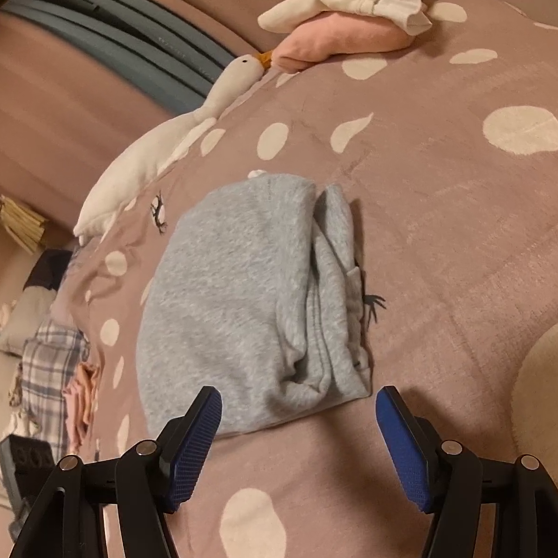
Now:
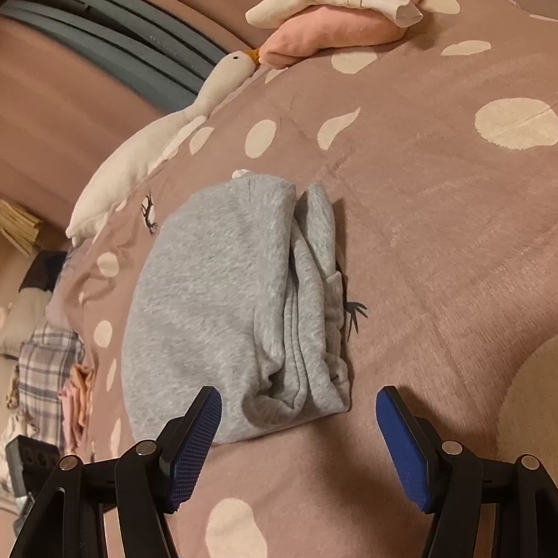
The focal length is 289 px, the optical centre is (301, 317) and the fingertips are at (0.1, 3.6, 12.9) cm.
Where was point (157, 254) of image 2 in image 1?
[174, 250]
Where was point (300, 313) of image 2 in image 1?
[322, 304]
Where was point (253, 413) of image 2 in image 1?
[278, 399]
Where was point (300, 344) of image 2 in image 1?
[324, 333]
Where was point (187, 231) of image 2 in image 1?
[205, 227]
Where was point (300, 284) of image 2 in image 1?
[321, 277]
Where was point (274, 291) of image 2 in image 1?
[296, 284]
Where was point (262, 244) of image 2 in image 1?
[283, 239]
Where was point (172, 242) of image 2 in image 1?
[190, 238]
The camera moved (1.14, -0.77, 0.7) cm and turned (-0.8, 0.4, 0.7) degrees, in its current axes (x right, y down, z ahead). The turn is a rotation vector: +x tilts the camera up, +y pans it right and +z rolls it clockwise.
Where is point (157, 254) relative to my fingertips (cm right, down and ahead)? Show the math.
Match in image 1: (174, 250)
Lens distortion: too large to triangulate
Depth ~ 24.2 cm
Right of the camera ~ -13.4 cm
Down from the camera ~ -5.8 cm
Offset = (right, down, depth) - fingertips = (-13.4, -5.8, 24.2) - (0.1, 3.6, 12.9) = (-13.5, -9.4, 11.3) cm
If I closed now, would that point be between the fingertips? no
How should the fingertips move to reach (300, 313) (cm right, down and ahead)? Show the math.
Match in image 1: (322, 304)
Lens distortion: small
Without the rotation = (322, 304) rotated by (0.8, -0.4, -0.7) degrees = (320, 300)
Parallax in x = 320 - 300 = 20 px
Pixels from centre = 320 - 301 = 19 px
Depth = (focal length * move right - pixels from centre * move ahead) / parallax = (289 * 1.14 - 19 * 0.7) / 20 = (329.46 - 13.3) / 20 = 316.16 / 20 = 15.8 cm
Right of the camera = (x - centre x) * depth / focal length = (300 - 301) * 15.8 / 289 = -0.1 cm
Down from the camera = (y - centre y) * depth / focal length = (313 - 317) * 15.8 / 289 = -0.2 cm
Offset = (right, down, depth) - fingertips = (-0.1, -0.2, 15.8) - (0.1, 3.6, 12.9) = (-0.2, -3.8, 2.9) cm
If I closed now, would that point be between the fingertips? no
